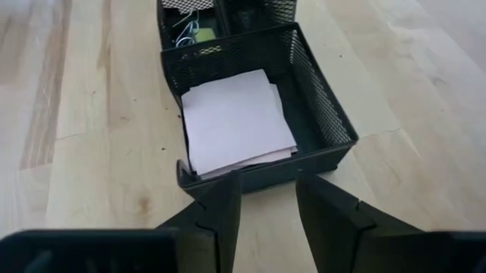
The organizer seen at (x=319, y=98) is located 3.6 in from the end effector's fingertips.
